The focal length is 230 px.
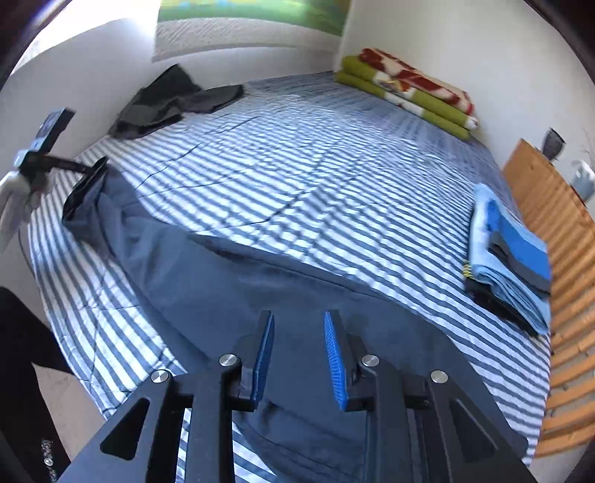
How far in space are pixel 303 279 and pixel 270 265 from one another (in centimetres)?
3.8

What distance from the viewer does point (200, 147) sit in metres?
0.416

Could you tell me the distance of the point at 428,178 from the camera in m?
0.484

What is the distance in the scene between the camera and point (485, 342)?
251 mm

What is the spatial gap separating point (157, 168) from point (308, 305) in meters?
0.395

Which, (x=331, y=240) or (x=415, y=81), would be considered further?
(x=415, y=81)

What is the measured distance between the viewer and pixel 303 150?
45.2 cm

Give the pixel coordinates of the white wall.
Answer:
[93,67]

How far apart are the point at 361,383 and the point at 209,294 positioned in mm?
164

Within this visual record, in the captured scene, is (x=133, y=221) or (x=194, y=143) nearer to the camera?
(x=133, y=221)

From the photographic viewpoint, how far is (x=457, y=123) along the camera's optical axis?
86.7 cm

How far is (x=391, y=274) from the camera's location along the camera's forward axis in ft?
0.975

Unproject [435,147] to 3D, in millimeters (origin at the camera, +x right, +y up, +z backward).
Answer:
(513, 416, -681)

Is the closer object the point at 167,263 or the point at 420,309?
the point at 167,263

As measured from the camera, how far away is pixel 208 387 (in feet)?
0.189

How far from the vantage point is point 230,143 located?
438mm

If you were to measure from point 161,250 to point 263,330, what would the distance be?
0.182 meters

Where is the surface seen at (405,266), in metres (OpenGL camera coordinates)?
(0.155, -0.012, -0.309)
